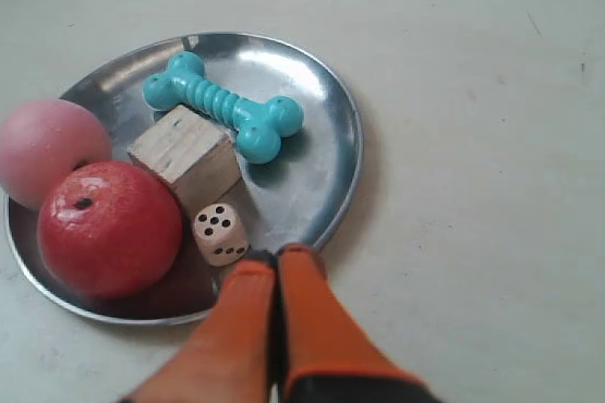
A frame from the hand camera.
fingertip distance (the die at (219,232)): 20.8 cm
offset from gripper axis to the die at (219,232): 3.4 cm to the left / 8.9 cm down
